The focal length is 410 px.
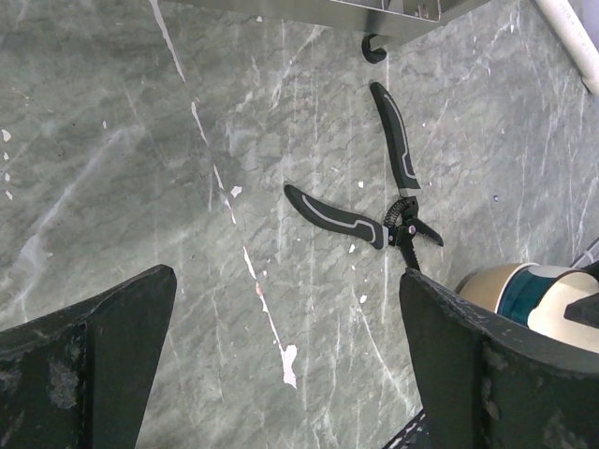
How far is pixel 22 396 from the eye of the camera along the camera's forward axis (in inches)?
2.72

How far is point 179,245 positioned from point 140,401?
0.142 metres

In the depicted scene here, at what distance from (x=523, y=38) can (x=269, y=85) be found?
0.364 meters

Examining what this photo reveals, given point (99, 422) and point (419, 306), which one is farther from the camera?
point (419, 306)

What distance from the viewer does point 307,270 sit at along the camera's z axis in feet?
1.003

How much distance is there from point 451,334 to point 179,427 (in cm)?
21.8

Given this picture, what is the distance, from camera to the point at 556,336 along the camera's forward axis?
1.055 ft

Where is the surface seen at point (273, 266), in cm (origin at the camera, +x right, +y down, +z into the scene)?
(-1.8, 3.0, 29.0)

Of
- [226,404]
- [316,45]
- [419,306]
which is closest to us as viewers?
[419,306]

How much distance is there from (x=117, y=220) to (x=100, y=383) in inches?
6.08

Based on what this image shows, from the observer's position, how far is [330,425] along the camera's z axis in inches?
12.59

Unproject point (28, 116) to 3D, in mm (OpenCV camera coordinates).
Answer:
(-141, -56, 209)

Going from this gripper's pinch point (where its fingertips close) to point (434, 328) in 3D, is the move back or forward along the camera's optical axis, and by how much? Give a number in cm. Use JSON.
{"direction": "back", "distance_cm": 4.0}

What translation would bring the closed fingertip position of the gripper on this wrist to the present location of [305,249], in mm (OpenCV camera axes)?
(10, 0, 156)

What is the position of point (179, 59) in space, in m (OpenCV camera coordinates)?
(-0.075, -0.103, 0.251)

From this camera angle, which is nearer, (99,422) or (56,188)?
(99,422)

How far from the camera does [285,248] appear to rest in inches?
11.61

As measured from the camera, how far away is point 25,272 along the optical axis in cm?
20.8

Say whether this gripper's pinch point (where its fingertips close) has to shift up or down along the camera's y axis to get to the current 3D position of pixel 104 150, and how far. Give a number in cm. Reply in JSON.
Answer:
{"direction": "up", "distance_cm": 6.1}

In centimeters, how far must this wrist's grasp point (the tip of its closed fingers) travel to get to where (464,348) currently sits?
7.4

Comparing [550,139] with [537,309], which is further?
[550,139]

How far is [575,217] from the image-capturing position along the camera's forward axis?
21.71 inches

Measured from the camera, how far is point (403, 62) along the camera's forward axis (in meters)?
0.362

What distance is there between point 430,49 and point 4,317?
390 millimetres

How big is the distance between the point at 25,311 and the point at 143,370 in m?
0.130

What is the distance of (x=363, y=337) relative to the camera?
33.7 cm

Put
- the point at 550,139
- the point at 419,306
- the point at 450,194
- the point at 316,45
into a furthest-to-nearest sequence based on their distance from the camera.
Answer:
the point at 550,139 → the point at 450,194 → the point at 316,45 → the point at 419,306
